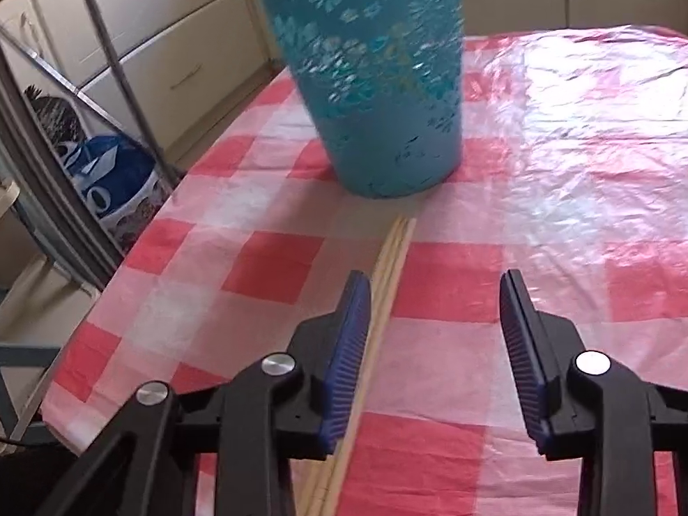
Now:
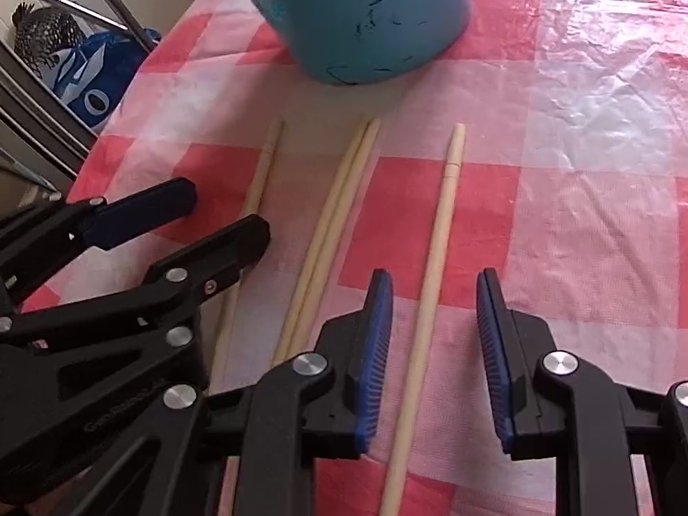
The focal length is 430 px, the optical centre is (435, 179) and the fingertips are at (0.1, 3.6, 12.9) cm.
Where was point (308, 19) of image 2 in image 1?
[366, 148]
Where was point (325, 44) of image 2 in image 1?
[373, 167]
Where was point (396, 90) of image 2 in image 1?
[416, 201]
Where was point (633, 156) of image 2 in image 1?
[574, 234]
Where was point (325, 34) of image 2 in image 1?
[375, 160]
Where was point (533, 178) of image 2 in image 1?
[512, 250]
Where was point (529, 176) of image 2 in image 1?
[509, 249]
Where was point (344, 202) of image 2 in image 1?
[389, 269]
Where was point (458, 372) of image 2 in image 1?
[467, 370]
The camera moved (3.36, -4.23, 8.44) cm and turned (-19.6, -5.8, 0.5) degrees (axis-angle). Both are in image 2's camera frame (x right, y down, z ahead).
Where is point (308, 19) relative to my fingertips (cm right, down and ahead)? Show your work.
Match in image 1: (366, 148)
Lens distortion: too large to triangulate
Depth by eye ≈ 16.1 cm
Right of the camera ≈ -5.2 cm
Down from the camera ≈ -6.5 cm
From the fingertips = (right, down, depth) - fingertips = (-5.2, -6.5, 16.1) - (0.1, 3.6, 12.9) = (-5.3, -10.1, 3.2) cm
Between the fingers? no
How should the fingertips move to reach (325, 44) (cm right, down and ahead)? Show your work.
Match in image 1: (373, 167)
Lens distortion: small
Without the rotation = (373, 167) rotated by (19.6, 5.8, -0.5) degrees = (414, 13)
Shift in x = 414 - 325 = 89 px
Pixels from centre = 414 - 435 = -21 px
Depth = (focal length × move right - pixels from centre × move ahead) / shift = (430 × 3.36 - (-21) × 8.44) / 89 = (1444.8 - (-177.24)) / 89 = 1622.04 / 89 = 18.2 cm
Right of the camera ≈ -4.9 cm
Down from the camera ≈ -6.0 cm
From the fingertips = (right, down, depth) - fingertips = (-4.9, -6.0, 18.2) - (0.1, 3.6, 12.9) = (-5.0, -9.6, 5.3) cm
Between the fingers? no
